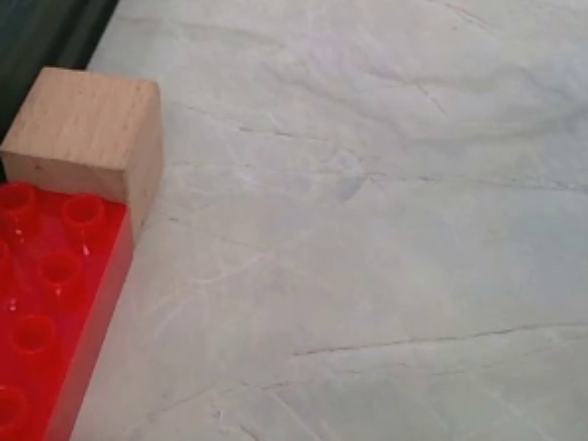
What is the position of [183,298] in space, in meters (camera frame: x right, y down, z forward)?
(-0.026, 0.018, 0.181)

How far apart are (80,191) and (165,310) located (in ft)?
0.11

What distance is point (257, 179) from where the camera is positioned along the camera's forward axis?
0.21 meters

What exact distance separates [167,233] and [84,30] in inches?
2.95

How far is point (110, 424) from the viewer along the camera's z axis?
159 mm

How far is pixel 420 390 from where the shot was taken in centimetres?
17.2

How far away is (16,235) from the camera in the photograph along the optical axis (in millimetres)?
163

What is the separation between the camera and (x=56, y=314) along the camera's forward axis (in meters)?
0.15

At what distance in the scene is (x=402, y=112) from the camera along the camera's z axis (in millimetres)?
229

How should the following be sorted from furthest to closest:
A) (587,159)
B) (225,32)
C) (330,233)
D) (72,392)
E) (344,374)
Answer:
1. (225,32)
2. (587,159)
3. (330,233)
4. (344,374)
5. (72,392)

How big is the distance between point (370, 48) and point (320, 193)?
0.06 m

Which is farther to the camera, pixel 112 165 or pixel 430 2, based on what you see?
pixel 430 2

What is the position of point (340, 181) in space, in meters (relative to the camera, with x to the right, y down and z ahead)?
(0.012, -0.010, 0.209)

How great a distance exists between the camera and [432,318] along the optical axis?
0.18 m

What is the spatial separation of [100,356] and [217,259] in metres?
0.04

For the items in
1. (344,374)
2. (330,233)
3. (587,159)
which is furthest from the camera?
(587,159)

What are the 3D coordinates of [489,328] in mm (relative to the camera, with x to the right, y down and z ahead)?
(44, 25, 184)

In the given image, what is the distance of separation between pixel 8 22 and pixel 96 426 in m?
0.10

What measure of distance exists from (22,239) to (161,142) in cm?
5.0

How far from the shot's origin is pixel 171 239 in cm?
19.2

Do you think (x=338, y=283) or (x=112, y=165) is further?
(x=338, y=283)

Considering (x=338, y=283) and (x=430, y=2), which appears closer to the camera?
(x=338, y=283)

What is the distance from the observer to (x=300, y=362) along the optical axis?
17.4cm
